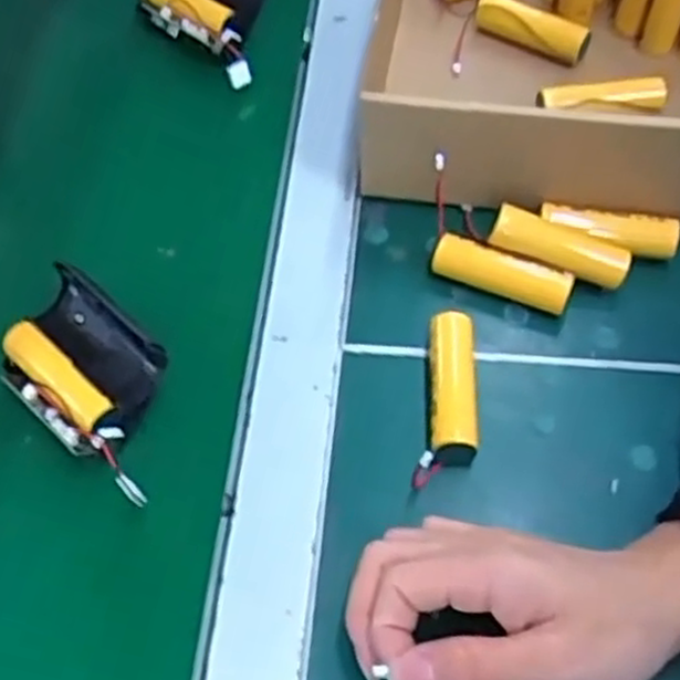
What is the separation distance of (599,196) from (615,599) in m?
0.228

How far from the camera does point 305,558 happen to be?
0.382m

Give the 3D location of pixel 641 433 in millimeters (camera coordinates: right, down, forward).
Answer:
(145, 45, 408)

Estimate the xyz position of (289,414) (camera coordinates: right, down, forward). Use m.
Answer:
(-0.025, 0.037, 0.419)

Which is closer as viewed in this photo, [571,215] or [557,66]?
[571,215]

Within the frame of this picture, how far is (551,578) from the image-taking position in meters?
0.302

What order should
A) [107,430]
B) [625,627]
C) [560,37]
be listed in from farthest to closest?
[560,37] → [107,430] → [625,627]

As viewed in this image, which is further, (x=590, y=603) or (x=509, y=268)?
(x=509, y=268)

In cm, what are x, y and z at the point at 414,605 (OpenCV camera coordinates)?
(2.8, 10.2, 32.2)

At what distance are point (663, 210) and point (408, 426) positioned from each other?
0.178 metres

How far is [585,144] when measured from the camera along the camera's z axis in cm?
42.6

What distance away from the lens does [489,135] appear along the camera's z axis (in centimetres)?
43.1

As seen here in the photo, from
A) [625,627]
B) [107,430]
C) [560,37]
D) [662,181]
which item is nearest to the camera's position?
[625,627]

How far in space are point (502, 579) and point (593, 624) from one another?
35 millimetres

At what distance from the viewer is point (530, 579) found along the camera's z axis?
0.994 ft

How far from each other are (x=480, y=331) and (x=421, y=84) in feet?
0.619

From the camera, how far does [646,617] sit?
305 mm

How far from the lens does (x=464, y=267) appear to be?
446mm

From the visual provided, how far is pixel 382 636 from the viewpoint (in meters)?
0.319

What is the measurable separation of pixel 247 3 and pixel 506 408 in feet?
1.067

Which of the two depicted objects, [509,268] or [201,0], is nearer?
[509,268]

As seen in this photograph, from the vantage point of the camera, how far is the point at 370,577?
338 mm

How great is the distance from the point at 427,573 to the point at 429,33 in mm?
364
